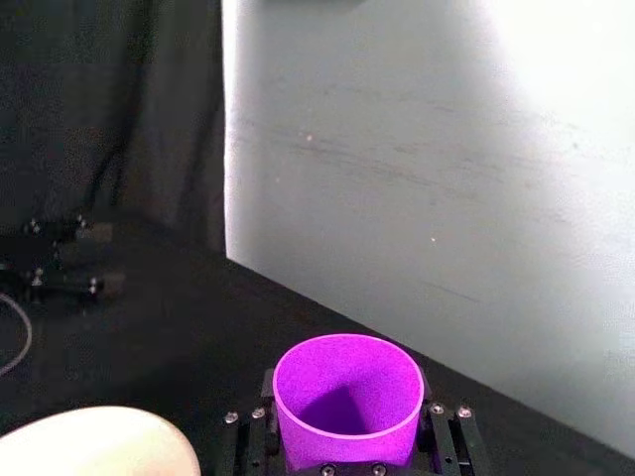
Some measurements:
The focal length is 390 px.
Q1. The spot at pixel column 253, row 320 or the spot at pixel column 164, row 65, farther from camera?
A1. The spot at pixel column 164, row 65.

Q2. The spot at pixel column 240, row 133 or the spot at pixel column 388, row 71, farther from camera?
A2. The spot at pixel column 240, row 133.

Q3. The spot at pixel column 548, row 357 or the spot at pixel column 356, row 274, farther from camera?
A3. The spot at pixel column 356, row 274.

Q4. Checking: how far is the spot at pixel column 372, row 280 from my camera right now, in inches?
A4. 33.4 inches.

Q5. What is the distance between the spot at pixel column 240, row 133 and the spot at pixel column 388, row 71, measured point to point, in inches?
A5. 16.8 inches.

